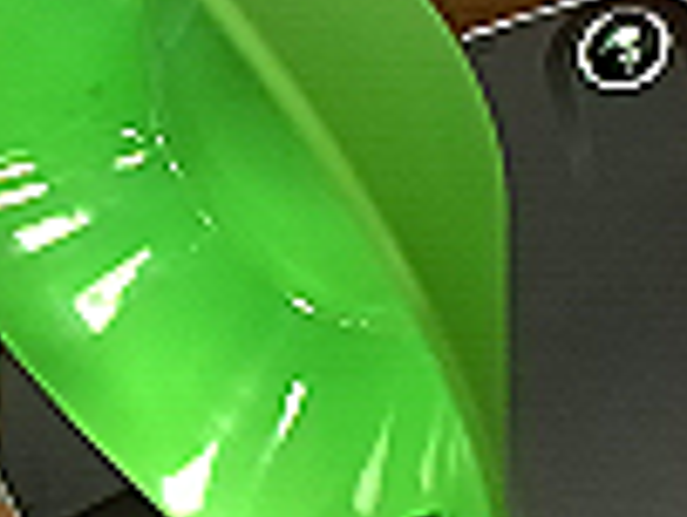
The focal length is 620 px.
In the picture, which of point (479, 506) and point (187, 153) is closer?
point (479, 506)

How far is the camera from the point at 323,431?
180mm

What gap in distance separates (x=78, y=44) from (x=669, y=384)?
35.5cm

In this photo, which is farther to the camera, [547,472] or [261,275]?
[547,472]

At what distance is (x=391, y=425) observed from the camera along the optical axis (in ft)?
0.547

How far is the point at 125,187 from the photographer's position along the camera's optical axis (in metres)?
0.197

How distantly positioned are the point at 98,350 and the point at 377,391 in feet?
0.295

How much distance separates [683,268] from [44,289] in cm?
34.9

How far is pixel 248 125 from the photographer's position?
0.176m

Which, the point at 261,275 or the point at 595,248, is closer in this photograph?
the point at 261,275

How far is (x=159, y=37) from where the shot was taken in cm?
17.5

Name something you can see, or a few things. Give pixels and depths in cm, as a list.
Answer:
- bright green bowl (227, 248): 20.2 cm

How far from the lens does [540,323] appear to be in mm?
399

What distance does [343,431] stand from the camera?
0.177 metres

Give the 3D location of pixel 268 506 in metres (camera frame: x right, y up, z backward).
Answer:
(-0.022, -0.073, -0.178)

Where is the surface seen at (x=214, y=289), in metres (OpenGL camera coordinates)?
(-0.042, -0.010, -0.199)

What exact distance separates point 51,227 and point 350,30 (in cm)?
13.4

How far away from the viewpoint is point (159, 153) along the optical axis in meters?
0.197
